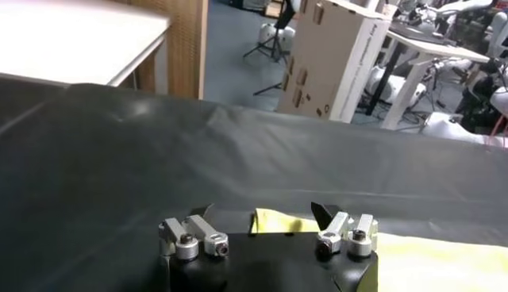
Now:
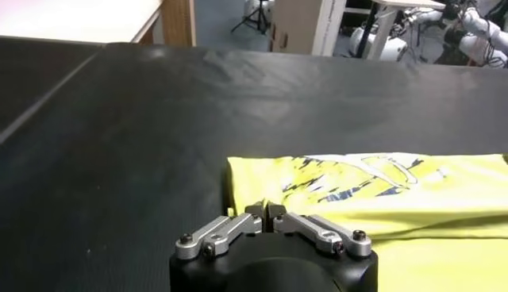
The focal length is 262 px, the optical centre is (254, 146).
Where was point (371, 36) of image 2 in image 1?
[391, 77]
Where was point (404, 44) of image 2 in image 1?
[423, 88]
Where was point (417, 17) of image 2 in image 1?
[444, 64]
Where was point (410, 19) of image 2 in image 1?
[437, 65]
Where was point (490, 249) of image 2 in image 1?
out of view
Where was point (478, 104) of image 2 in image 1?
out of view
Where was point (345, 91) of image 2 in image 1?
[427, 205]
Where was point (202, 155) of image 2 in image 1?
out of view
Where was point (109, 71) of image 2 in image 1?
[50, 140]
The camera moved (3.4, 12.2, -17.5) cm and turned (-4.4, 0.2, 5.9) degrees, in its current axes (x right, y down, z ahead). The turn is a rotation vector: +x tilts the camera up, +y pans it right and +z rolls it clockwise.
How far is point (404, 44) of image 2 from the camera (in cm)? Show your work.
Match in image 1: (423, 88)
Lens distortion: small
With the camera's turn undone = (423, 88) rotated by (4.4, -0.2, -5.9) degrees = (418, 49)
Shift in x = 418 - 404 = 14 px
Pixels from centre = 418 - 254 = 164 px
Depth = (focal length · move right - pixels from centre · move ahead) / shift = (262 · 3.4 - 164 · (-17.5)) / 14 = (890.8 - (-2870)) / 14 = 3760.8 / 14 = 268.6 cm
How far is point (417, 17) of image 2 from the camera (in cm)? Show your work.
Match in image 1: (444, 64)
Lens distortion: small
With the camera's turn undone = (444, 64) rotated by (4.4, -0.2, -5.9) degrees = (438, 22)
Shift in x = 438 - 417 = 21 px
Pixels from centre = 438 - 254 = 184 px
Depth = (focal length · move right - pixels from centre · move ahead) / shift = (262 · 3.4 - 184 · (-17.5)) / 21 = (890.8 - (-3220)) / 21 = 4110.8 / 21 = 195.8 cm
